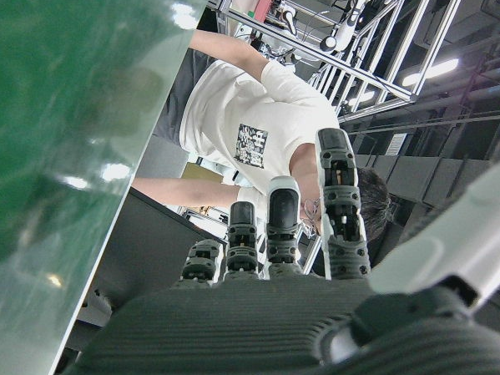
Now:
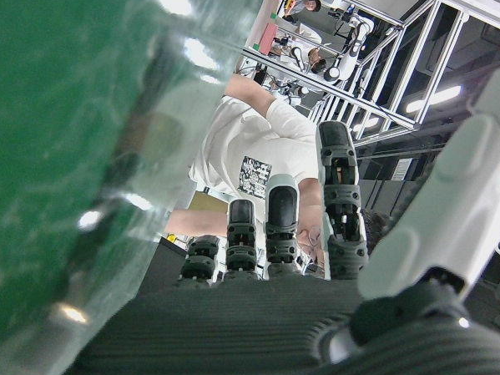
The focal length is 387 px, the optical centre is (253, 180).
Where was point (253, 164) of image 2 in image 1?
[248, 132]
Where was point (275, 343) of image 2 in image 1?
moved
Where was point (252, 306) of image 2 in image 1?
moved
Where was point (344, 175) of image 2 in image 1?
moved
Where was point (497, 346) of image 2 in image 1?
moved
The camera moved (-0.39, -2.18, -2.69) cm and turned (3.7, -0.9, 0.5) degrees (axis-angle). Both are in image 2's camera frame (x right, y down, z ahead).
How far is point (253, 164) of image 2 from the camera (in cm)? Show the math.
In image 1: (248, 132)
Lens distortion: small
With the camera's turn undone = (248, 132) rotated by (-3.7, 0.9, -0.5) degrees = (254, 157)
Shift in y = 157 - 164 = -7 px, too small to triangulate
Estimated depth ≈ 133.7 cm
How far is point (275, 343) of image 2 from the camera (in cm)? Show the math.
In image 1: it moved, so can't triangulate
Estimated depth ≈ 12.0 cm
